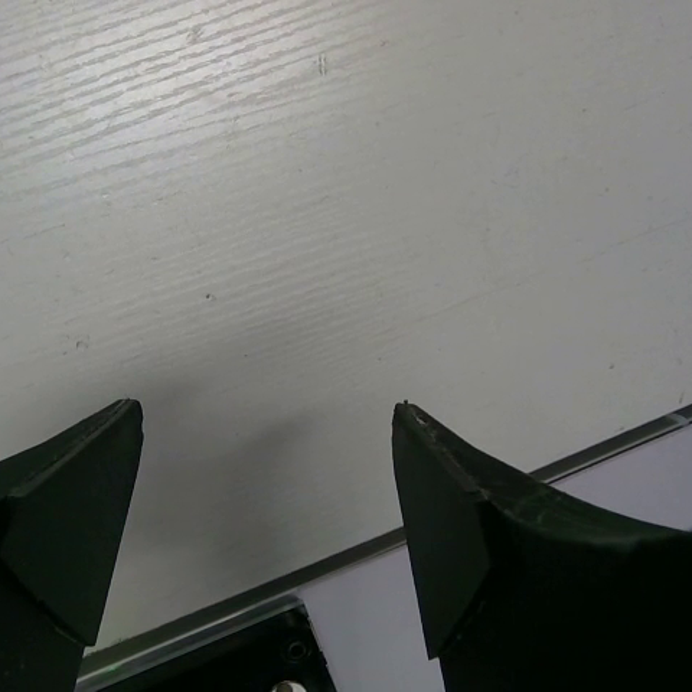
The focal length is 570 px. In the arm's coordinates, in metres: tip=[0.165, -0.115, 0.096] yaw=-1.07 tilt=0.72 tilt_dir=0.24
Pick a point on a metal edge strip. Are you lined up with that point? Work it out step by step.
Metal edge strip: pixel (108, 666)
Where the gripper would land if lowered vertically: (227, 351)
Error right in the image ≈ -0.057 m
Error up in the image ≈ -0.146 m
Image right, in the arm's axes = (cos(yaw), sin(yaw)) = (cos(-1.07), sin(-1.07)) = (0.480, -0.877)
Image up, in the arm's axes = (-sin(yaw), cos(yaw)) = (0.877, 0.480)
Move = error right × image right + error up × image up = -0.057 × (0.480, -0.877) + (-0.146) × (0.877, 0.480) = (-0.155, -0.020) m
Goal = tip + move = (0.165, -0.115) + (-0.155, -0.020) = (0.010, -0.135) m
Distance to move = √((-0.155)² + (-0.020)²) = 0.156 m
Lined up (within 0.02 m)? 0.156 ≥ 0.02, so no
